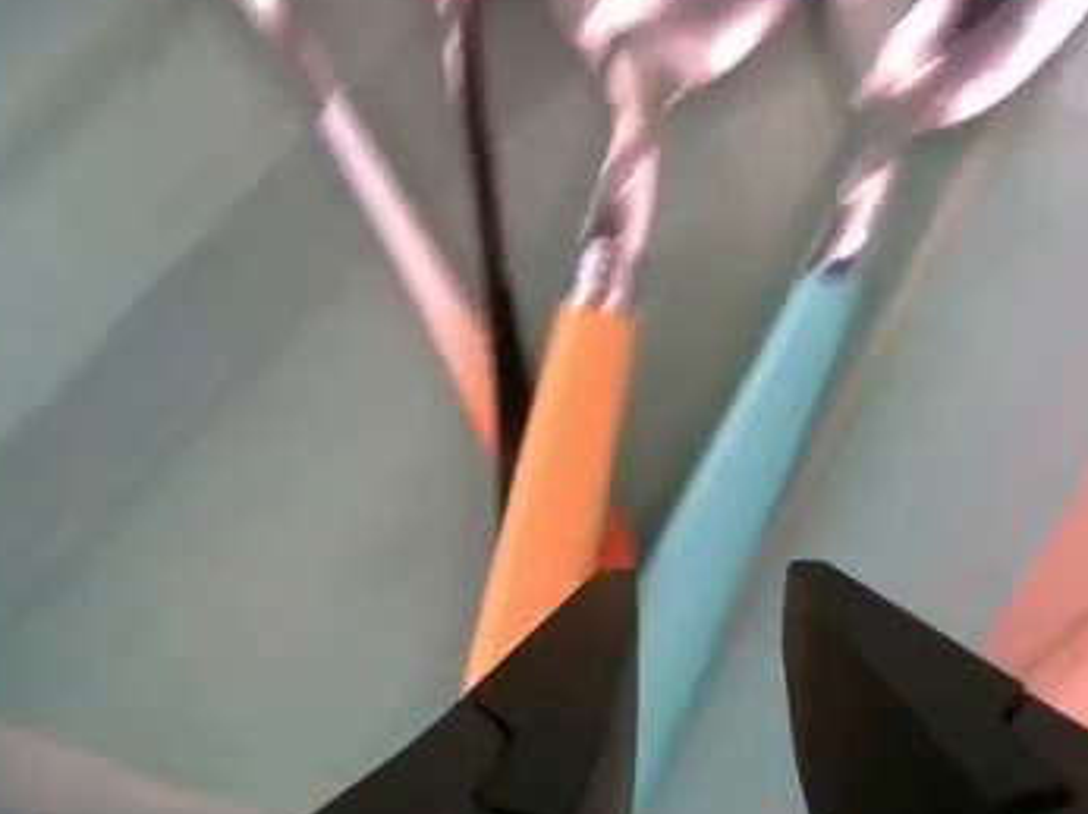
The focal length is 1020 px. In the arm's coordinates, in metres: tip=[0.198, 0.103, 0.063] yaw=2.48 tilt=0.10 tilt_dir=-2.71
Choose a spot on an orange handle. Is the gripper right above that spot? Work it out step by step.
Orange handle: pixel (564, 435)
Going straight down, the gripper lands at: (656, 426)
Error right in the image: about -0.016 m
Error up in the image: about 0.003 m
Image right, in the arm's axes = (cos(yaw), sin(yaw)) = (cos(2.48), sin(2.48)) = (-0.789, 0.614)
Image up, in the arm's axes = (-sin(yaw), cos(yaw)) = (-0.614, -0.789)
Move = error right * image right + error up * image up = -0.016 * (-0.789, 0.614) + 0.003 * (-0.614, -0.789) = (0.011, -0.012) m
New position = tip + move = (0.198, 0.103) + (0.011, -0.012) = (0.209, 0.091) m
Distance to move = sqrt(0.011^2 + (-0.012)^2) = 0.016 m
Lined up (within 0.02 m)? 0.016 < 0.02, so yes
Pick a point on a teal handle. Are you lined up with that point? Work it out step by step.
Teal handle: pixel (765, 397)
Going straight down, the gripper lands at: (656, 426)
Error right in the image: about 0.019 m
Error up in the image: about 0.007 m
Image right, in the arm's axes = (cos(yaw), sin(yaw)) = (cos(2.48), sin(2.48)) = (-0.789, 0.614)
Image up, in the arm's axes = (-sin(yaw), cos(yaw)) = (-0.614, -0.789)
Move = error right * image right + error up * image up = 0.019 * (-0.789, 0.614) + 0.007 * (-0.614, -0.789) = (-0.019, 0.006) m
New position = tip + move = (0.198, 0.103) + (-0.019, 0.006) = (0.179, 0.109) m
Distance to move = sqrt((-0.019)^2 + 0.006^2) = 0.01992 m
Lined up (within 0.02 m)? 0.01992 < 0.02, so yes
